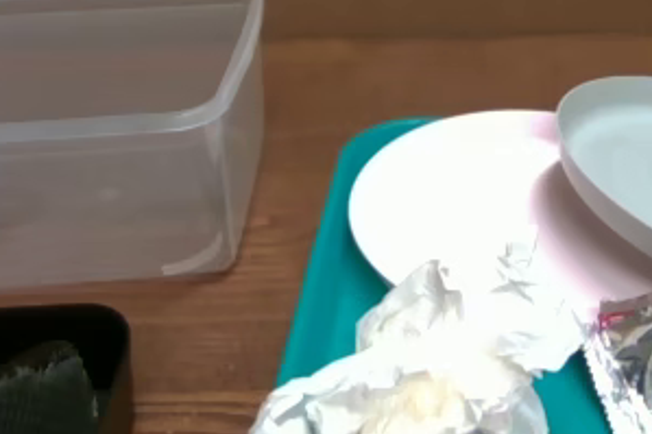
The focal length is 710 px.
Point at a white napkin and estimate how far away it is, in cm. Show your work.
Location: (476, 326)
Edges: (259, 416), (583, 321)
Size in the image = √((583 - 259)² + (416 - 321)²) = 338 px
True size ≈ 11.9 cm
Depth = focal length · true size / size in the image = 710 · 11.9 / 338 = 25.0 cm
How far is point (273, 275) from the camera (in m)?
0.363
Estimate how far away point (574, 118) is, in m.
0.397
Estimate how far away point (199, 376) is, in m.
0.308
